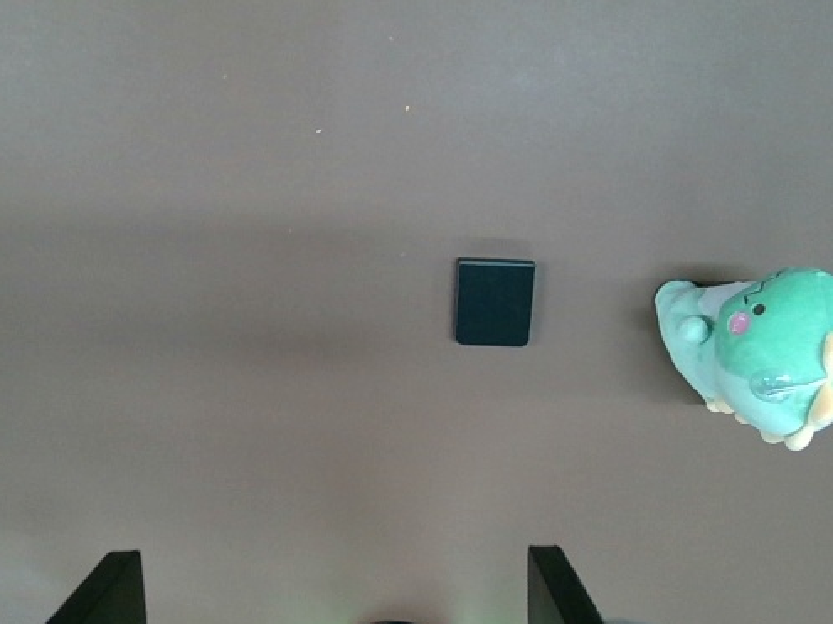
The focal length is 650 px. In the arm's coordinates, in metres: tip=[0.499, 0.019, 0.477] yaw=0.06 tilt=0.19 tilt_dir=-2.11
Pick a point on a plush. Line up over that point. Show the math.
Plush: at (763, 355)
Spot straight below the gripper: (416, 252)
Error right in the image: about 0.255 m
Error up in the image: about -0.046 m
Image right, in the arm's axes = (cos(yaw), sin(yaw)) = (cos(0.06), sin(0.06)) = (0.998, 0.060)
Image up, in the arm's axes = (-sin(yaw), cos(yaw)) = (-0.060, 0.998)
Move = error right * image right + error up * image up = 0.255 * (0.998, 0.060) + (-0.046) * (-0.060, 0.998) = (0.257, -0.031) m
Goal = tip + move = (0.499, 0.019) + (0.257, -0.031) = (0.756, -0.012) m
Length of the move = sqrt(0.257^2 + (-0.031)^2) = 0.259 m
Lined up before the move (within 0.02 m)? 0.259 >= 0.02, so no
